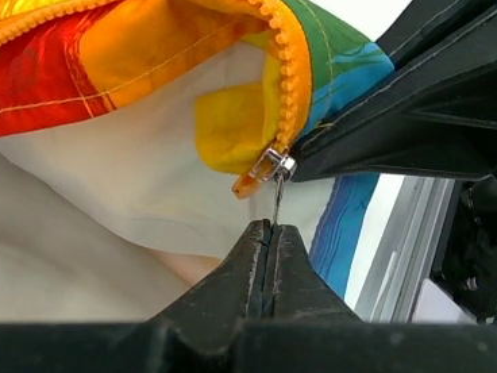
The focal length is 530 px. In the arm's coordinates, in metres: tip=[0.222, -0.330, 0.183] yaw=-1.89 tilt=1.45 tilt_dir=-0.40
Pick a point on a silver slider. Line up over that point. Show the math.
Silver slider: pixel (265, 168)
Spot straight below the gripper: (99, 350)
Gap right in the image: about -0.009 m (measured in the arm's xy plane; from this camera angle, the point appears right of the landing spot)
Gap up in the image: about 0.014 m
Image right, in the arm's axes = (cos(yaw), sin(yaw)) = (cos(-1.89), sin(-1.89)) = (-0.314, -0.949)
Image up, in the arm's axes = (-sin(yaw), cos(yaw)) = (0.949, -0.314)
Move = gap right * image right + gap up * image up = -0.009 * (-0.314, -0.949) + 0.014 * (0.949, -0.314) = (0.016, 0.004) m
New position = tip + move = (0.222, -0.330) + (0.016, 0.004) = (0.238, -0.326) m
Distance to move = sqrt(0.016^2 + 0.004^2) = 0.016 m
Already lined up (within 0.02 m)? 0.016 < 0.02, so yes
